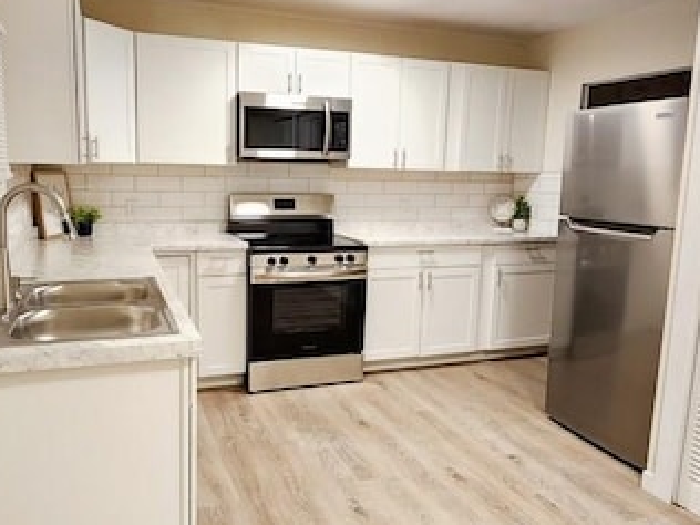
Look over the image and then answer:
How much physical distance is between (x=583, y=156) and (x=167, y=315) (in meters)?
2.15

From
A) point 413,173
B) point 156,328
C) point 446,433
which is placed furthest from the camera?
point 413,173

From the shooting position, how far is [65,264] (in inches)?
87.8

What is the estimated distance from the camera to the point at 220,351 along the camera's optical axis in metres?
3.28

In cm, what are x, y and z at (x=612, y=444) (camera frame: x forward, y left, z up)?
(282, -121, -85)

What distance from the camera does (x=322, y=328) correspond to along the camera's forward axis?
345cm

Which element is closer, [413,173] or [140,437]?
[140,437]

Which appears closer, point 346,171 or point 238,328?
point 238,328

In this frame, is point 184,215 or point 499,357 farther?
point 499,357

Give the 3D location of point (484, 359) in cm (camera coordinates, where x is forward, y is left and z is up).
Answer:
(418, -93, -69)

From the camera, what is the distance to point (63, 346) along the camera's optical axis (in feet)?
4.31

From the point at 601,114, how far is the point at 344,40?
1.83m

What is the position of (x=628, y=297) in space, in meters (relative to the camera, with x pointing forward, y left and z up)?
(2.69, -1.23, -0.15)

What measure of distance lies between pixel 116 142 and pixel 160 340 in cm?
203

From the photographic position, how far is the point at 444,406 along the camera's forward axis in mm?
3342

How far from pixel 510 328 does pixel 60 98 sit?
3206mm

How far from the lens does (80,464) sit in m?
1.39

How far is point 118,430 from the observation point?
1410 mm

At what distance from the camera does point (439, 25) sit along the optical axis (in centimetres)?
397

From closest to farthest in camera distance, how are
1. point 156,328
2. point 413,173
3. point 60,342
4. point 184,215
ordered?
1. point 60,342
2. point 156,328
3. point 184,215
4. point 413,173

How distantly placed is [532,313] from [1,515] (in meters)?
3.59

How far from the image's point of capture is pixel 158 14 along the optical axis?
130 inches

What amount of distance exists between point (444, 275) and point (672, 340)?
1.56 metres
